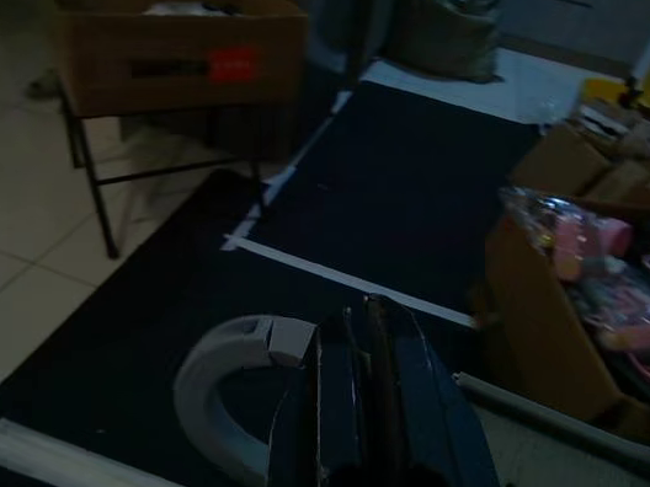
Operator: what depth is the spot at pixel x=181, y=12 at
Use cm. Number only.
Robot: 100.8
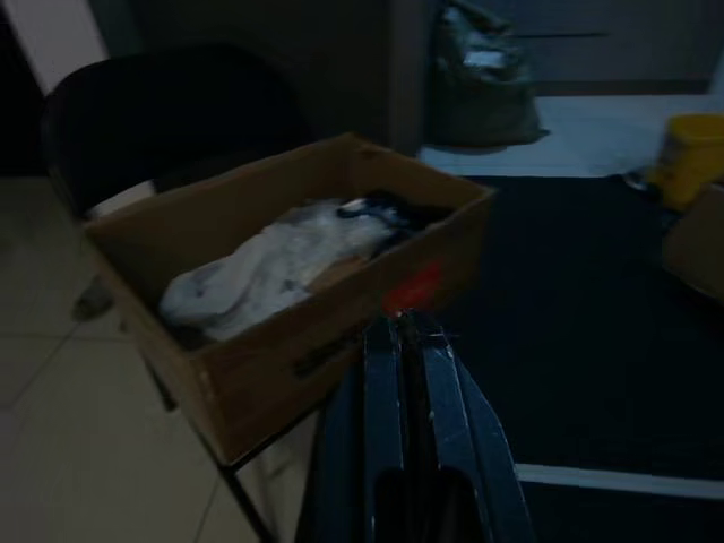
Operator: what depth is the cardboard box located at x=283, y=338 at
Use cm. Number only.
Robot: 45.8
